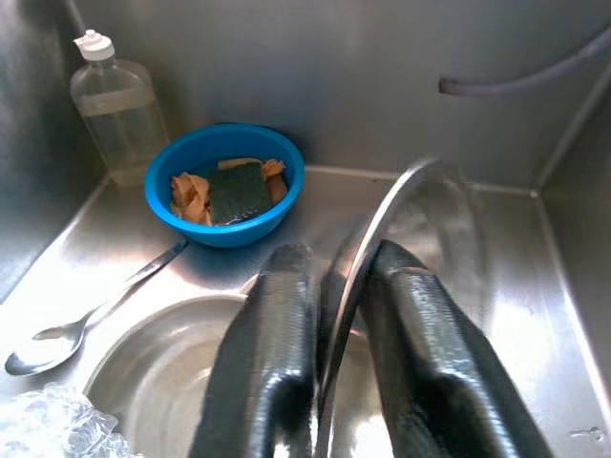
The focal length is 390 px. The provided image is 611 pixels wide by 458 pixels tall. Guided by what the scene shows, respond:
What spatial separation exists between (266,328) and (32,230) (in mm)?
387

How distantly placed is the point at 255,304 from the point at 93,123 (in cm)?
39.4

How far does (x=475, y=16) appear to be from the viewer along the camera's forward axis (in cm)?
31.4

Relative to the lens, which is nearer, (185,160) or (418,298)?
(418,298)

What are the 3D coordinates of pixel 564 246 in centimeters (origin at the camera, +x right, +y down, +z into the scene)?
(25.0, 2.0, 36.4)

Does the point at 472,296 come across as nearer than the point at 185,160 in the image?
Yes

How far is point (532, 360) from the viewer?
30.7cm

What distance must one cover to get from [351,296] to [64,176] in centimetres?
40.1

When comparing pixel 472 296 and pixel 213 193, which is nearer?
pixel 472 296

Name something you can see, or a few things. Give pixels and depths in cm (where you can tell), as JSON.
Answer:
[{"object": "clear bottle", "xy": [121, 115]}, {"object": "green sponge", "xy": [239, 191], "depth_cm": 40.5}, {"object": "spoon", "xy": [90, 318], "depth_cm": 33.5}]

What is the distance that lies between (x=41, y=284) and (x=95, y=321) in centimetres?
7.1

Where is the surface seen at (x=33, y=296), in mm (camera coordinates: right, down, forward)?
(-252, 65, 344)

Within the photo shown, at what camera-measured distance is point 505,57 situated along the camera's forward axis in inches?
13.05

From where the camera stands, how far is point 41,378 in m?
0.302

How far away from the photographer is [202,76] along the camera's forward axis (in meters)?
0.402

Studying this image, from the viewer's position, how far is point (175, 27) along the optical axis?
36.8 centimetres

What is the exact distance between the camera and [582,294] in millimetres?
330

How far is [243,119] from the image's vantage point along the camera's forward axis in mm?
434
